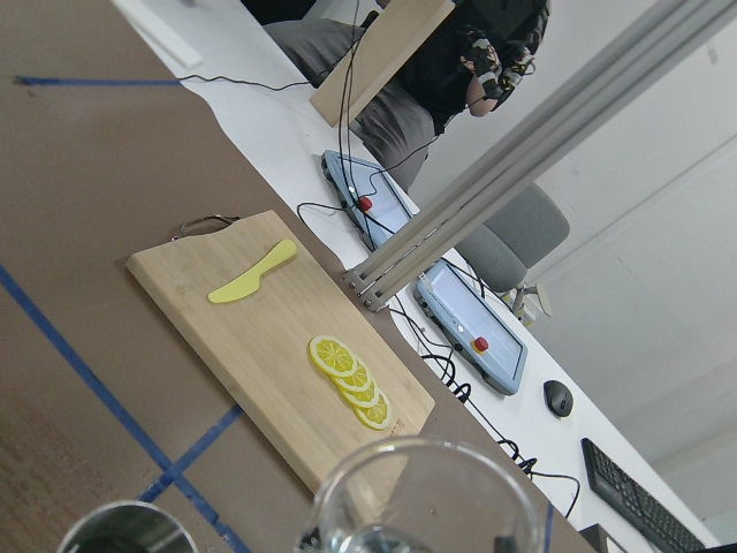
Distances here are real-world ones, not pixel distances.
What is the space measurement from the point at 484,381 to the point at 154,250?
2.430 feet

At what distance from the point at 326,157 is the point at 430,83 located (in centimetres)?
58.6

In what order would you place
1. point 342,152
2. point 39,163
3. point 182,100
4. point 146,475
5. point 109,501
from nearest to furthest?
point 109,501 < point 146,475 < point 39,163 < point 182,100 < point 342,152

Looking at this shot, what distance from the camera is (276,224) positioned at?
26.76 inches

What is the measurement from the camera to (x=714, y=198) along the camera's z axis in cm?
221.5

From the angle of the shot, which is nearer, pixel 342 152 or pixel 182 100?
pixel 182 100

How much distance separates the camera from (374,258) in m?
0.70

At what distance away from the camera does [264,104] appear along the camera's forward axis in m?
1.15

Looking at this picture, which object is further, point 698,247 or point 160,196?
point 698,247

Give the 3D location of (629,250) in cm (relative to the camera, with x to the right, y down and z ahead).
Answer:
(116.8, -10.9, 239.8)

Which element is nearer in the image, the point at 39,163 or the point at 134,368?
the point at 134,368

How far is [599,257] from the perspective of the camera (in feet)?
8.05

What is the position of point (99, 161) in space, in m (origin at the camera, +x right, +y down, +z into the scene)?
(-0.284, -0.119, 0.559)

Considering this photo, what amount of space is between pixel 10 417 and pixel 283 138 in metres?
0.85

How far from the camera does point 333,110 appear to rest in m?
1.32

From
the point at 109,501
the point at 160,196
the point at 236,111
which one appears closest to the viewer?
the point at 109,501

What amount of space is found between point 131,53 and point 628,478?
129.2 cm

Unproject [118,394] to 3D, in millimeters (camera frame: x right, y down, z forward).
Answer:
(-197, 94, 417)

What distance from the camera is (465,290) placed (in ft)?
3.97

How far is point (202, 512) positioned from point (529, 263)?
6.433 ft

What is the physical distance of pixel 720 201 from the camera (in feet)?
7.25

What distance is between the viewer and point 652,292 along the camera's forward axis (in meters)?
2.42

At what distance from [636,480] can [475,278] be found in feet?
2.02
